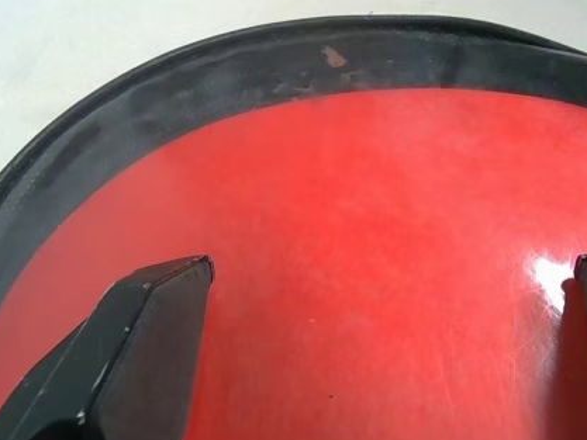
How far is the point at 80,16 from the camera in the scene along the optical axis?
0.617 ft

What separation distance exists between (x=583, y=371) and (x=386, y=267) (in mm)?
40

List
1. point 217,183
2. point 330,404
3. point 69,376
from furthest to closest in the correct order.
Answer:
point 217,183 > point 330,404 > point 69,376

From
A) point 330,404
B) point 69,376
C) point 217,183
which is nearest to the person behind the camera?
point 69,376

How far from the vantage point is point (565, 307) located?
100 millimetres

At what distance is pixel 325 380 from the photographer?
99 mm

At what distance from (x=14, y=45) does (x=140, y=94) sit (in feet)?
0.237

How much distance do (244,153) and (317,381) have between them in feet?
0.184

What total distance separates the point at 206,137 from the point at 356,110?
0.036m

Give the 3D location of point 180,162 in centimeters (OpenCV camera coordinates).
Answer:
(-2.5, -1.3, 13.1)

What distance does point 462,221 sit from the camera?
0.112 meters

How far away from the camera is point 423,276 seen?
107 mm

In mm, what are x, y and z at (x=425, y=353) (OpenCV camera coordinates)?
(24, 24, 99)

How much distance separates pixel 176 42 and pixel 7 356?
105 millimetres

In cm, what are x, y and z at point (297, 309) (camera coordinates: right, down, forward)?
(0.1, 1.7, 10.7)

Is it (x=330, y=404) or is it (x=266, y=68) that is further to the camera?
(x=266, y=68)

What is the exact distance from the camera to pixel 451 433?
0.299 ft

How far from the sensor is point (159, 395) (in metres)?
0.077

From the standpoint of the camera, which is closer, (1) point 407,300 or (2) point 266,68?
(1) point 407,300

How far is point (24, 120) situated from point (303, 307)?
0.344ft

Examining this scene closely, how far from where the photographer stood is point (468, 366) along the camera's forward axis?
9.6 cm

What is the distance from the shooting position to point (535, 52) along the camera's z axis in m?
0.127
